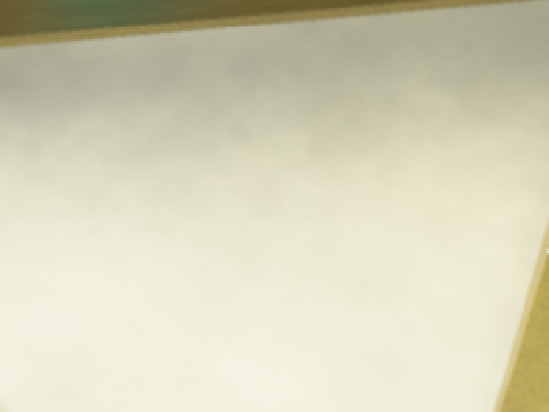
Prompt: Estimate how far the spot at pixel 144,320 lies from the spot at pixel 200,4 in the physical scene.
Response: 14.4 cm.

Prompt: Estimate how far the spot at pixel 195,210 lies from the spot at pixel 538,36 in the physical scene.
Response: 16.2 cm.

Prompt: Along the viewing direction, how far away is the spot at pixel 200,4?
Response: 63.5 cm.

